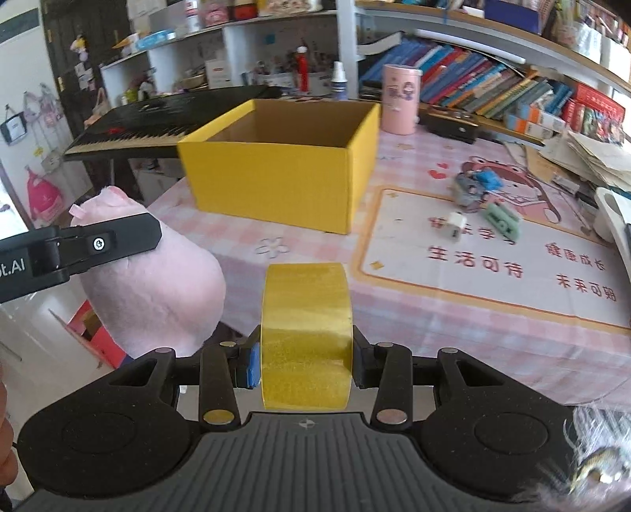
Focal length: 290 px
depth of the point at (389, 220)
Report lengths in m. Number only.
0.388

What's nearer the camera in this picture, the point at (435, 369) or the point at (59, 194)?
point at (435, 369)

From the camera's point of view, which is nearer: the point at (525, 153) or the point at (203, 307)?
point at (203, 307)

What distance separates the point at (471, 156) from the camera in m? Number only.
0.536

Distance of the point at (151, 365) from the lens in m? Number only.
0.078

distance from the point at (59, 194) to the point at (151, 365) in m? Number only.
2.562

